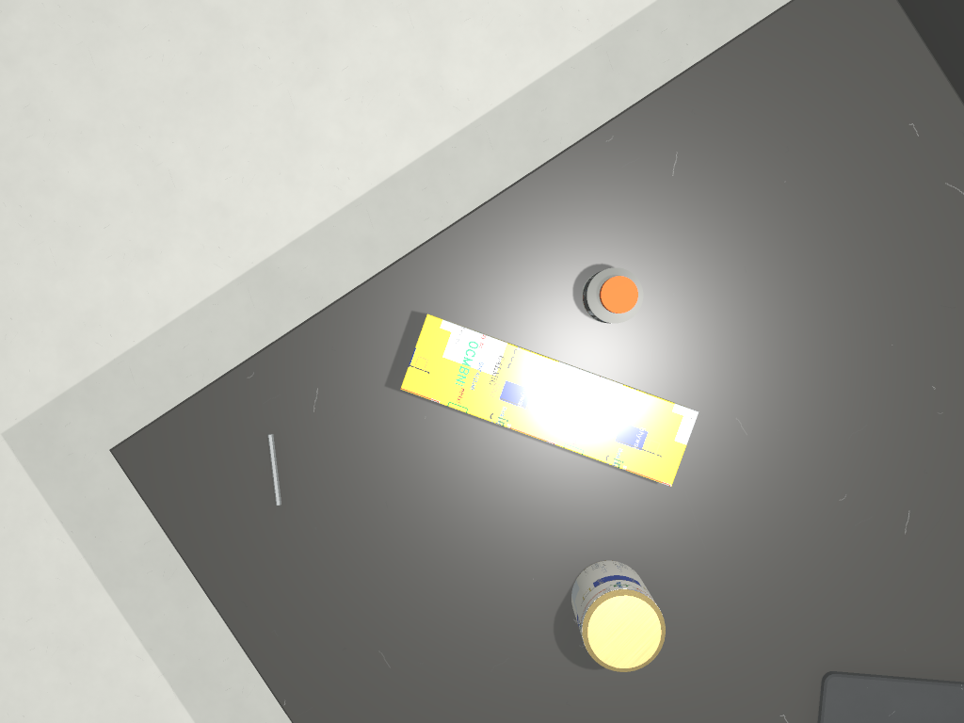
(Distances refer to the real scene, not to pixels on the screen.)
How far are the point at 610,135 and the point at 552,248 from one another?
0.111 metres

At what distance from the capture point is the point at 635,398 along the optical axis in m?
1.000

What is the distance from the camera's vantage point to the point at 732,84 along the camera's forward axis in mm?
1056

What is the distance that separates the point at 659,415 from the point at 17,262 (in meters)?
1.146

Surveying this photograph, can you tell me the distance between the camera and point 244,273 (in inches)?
69.71

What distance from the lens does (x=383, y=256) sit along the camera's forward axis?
1.770 metres

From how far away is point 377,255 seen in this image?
177.0 cm

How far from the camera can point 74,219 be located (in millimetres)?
1768

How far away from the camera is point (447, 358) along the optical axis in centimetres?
99.9

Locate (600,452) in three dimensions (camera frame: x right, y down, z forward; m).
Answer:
(0.098, 0.075, 1.002)

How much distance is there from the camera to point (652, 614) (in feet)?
3.115

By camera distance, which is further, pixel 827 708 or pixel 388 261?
pixel 388 261

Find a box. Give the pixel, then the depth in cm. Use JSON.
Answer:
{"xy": [549, 400], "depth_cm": 100.0}

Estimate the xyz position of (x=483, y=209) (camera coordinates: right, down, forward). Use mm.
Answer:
(1, -133, 1060)

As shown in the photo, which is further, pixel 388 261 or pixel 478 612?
pixel 388 261

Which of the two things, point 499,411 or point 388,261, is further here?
point 388,261

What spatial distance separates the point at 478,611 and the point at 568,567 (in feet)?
0.291

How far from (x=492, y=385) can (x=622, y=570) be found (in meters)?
0.196
